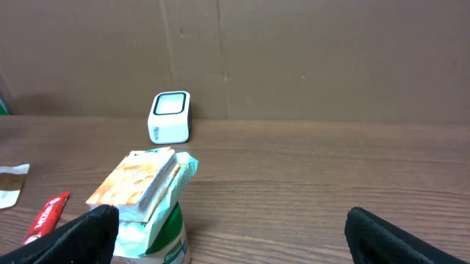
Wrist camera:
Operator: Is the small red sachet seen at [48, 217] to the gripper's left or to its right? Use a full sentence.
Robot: With the gripper as reference, the small red sachet seen at [48, 217] sits to the left.
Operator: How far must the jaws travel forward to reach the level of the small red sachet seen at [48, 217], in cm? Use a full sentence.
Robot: In the gripper's forward direction, the gap from the tips to the small red sachet seen at [48, 217] measures 18.6 cm.
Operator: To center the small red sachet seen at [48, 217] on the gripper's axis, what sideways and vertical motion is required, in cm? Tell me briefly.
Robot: It's 27.0 cm left and 18.5 cm down.
